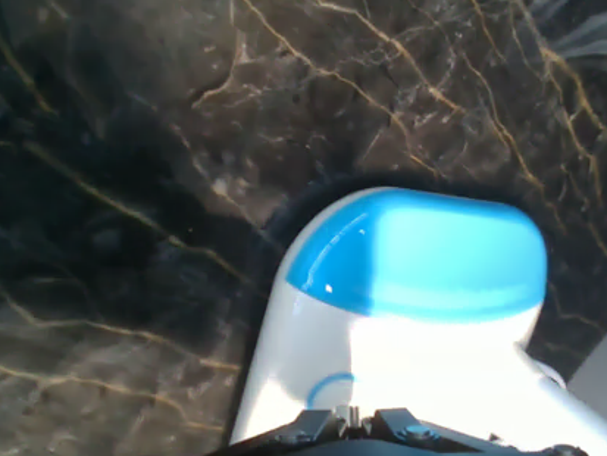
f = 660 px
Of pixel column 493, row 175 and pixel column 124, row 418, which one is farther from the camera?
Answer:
pixel column 493, row 175
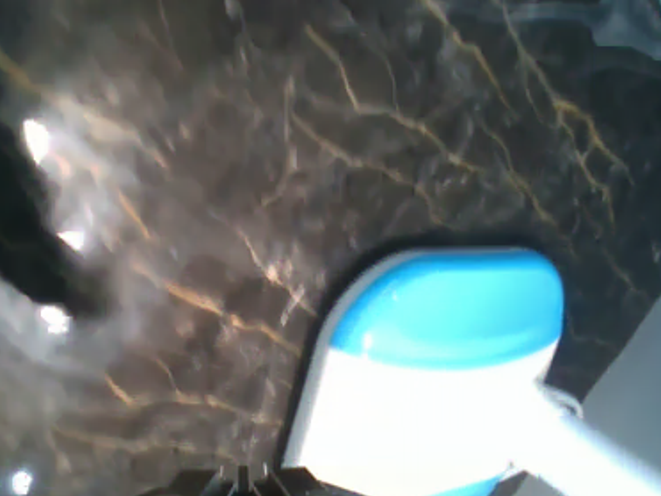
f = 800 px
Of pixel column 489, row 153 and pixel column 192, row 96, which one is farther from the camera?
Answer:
pixel column 489, row 153
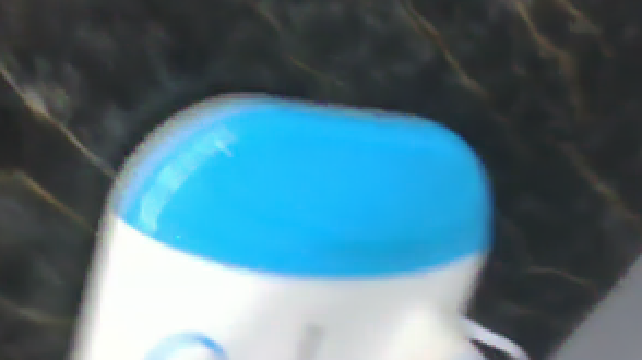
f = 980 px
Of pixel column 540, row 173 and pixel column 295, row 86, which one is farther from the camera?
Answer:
pixel column 540, row 173
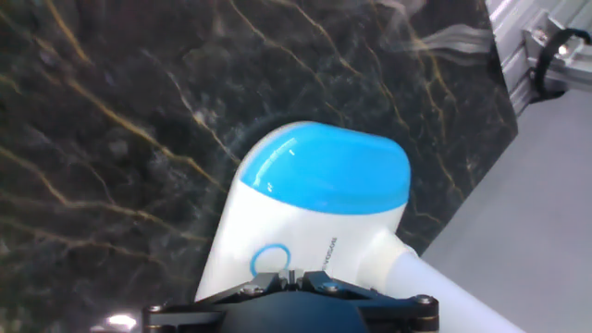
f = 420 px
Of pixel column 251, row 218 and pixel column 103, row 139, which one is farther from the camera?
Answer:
pixel column 251, row 218
